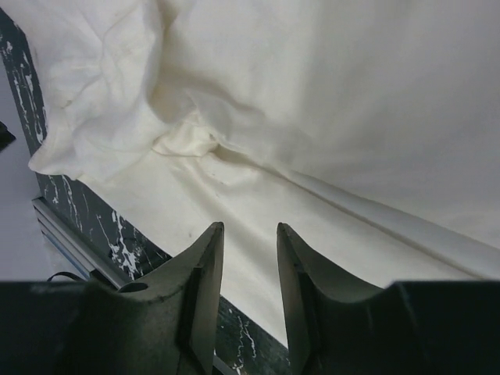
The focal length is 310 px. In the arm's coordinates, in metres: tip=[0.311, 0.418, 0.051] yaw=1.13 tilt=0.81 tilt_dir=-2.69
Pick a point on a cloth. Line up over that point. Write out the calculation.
Cloth: pixel (339, 120)
Spot straight below the gripper: (286, 207)
Gap right in the picture: about 0.024 m
Gap up in the picture: about 0.051 m
Picture right, in the arm's axes = (cos(yaw), sin(yaw)) = (cos(1.13), sin(1.13)) = (0.427, 0.904)
Picture up, in the arm's axes = (-sin(yaw), cos(yaw)) = (-0.904, 0.427)
Move = gap right * picture right + gap up * picture up = 0.024 * (0.427, 0.904) + 0.051 * (-0.904, 0.427) = (-0.036, 0.043) m
Target = tip + move = (0.311, 0.418) + (-0.036, 0.043) = (0.275, 0.461) m
Distance to move = sqrt((-0.036)^2 + 0.043^2) = 0.056 m
Lined up to begin with (within 0.02 m)? 0.056 >= 0.02, so no
